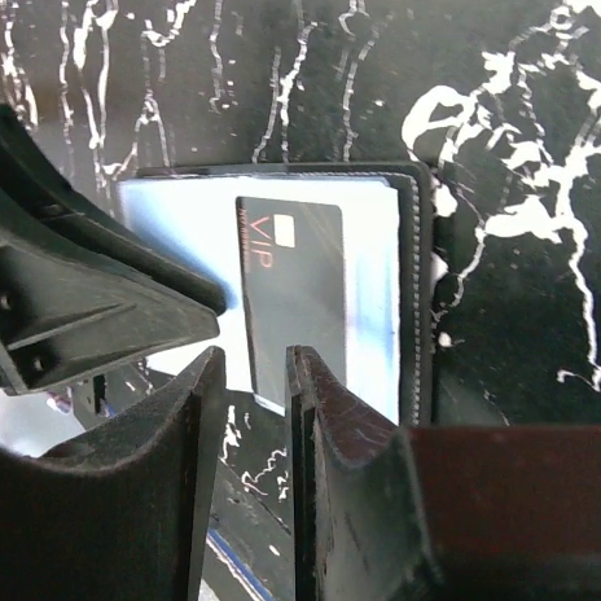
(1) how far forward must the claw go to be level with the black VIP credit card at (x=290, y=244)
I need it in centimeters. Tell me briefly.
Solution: 4.7 cm.
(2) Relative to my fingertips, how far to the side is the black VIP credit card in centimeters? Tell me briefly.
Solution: 1.2 cm right, approximately.
